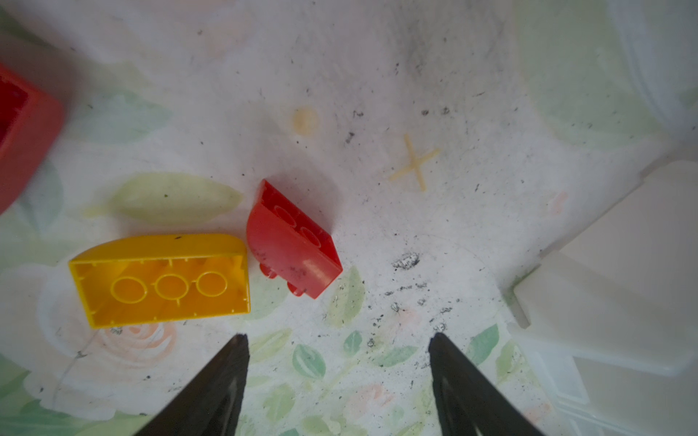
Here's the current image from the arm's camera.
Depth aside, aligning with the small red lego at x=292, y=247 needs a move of 20 mm to the left and 30 mm up.
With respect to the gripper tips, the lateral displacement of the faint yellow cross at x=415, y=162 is 41 mm to the right.
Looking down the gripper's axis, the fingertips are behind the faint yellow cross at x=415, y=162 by 69 mm.
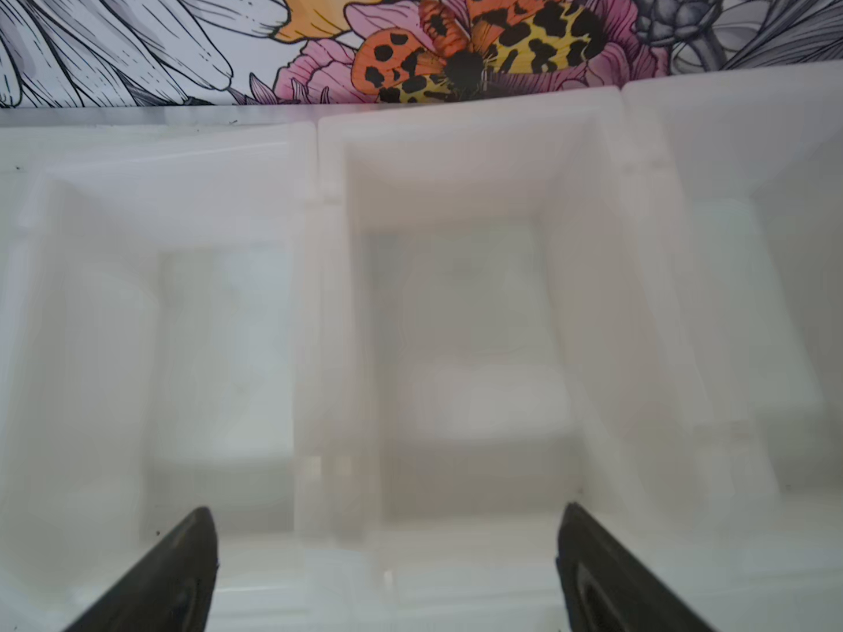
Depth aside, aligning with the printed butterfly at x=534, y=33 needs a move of 82 mm to the right and 116 mm up.
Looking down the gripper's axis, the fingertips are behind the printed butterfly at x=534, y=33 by 202 mm.
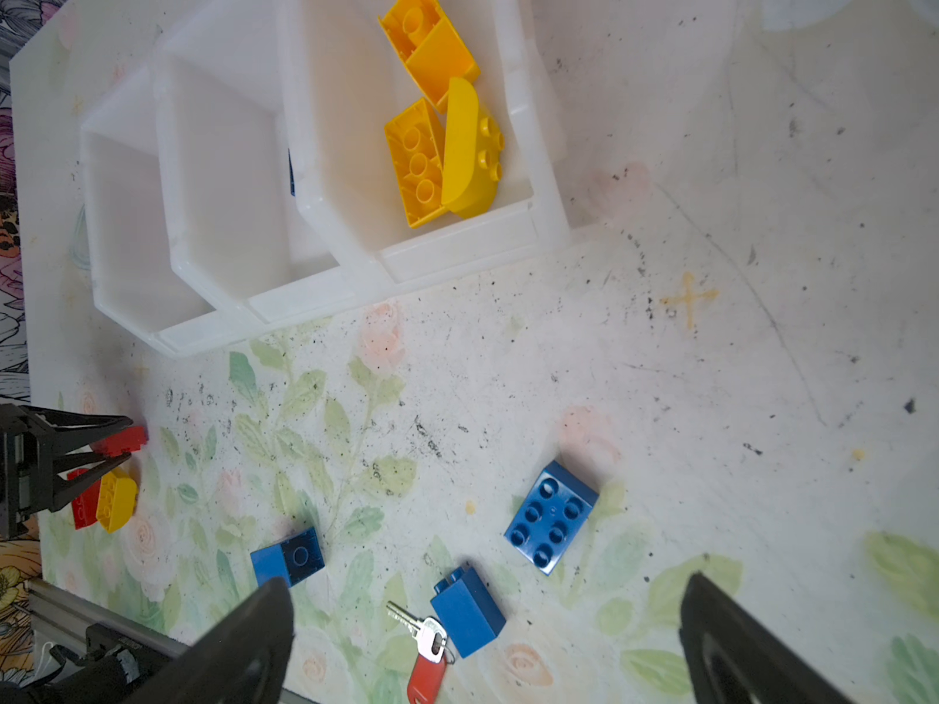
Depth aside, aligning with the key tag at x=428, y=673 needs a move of 42 mm to the left and 211 mm down.
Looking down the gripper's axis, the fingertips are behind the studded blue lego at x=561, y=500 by 99 mm.
